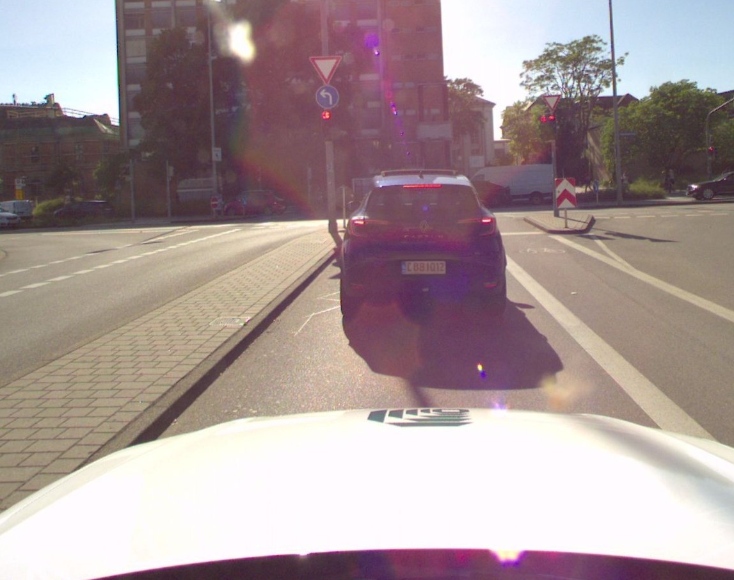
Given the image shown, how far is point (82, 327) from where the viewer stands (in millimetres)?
7131

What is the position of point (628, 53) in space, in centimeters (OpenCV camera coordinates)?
(2939, -2591, 6419)

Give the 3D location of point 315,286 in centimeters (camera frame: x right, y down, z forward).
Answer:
(-69, -9, 882)

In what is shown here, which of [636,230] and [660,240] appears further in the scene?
[636,230]

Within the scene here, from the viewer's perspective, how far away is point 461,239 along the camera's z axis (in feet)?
20.6

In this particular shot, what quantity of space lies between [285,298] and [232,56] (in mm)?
50368

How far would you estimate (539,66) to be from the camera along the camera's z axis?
69.4m

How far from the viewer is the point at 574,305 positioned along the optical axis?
7183 mm

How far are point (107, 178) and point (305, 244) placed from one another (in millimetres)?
57810

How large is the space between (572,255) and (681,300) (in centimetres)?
407

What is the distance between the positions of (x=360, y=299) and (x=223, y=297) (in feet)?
6.31

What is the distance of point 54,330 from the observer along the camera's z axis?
23.1 ft

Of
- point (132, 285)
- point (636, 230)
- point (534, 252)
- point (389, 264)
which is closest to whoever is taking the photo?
point (389, 264)

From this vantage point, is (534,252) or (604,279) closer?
(604,279)

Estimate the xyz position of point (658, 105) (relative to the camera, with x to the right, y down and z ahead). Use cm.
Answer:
(2124, -1310, 4214)

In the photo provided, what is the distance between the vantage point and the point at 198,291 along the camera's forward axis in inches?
319

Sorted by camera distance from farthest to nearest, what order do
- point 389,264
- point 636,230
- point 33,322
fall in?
point 636,230
point 33,322
point 389,264

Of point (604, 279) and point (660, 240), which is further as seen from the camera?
point (660, 240)

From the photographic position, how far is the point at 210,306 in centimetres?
721

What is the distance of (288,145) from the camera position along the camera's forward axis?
174 feet

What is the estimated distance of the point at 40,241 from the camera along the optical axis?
2244cm

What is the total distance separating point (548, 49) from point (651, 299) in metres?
64.8

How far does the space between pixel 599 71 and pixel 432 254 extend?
65.7m
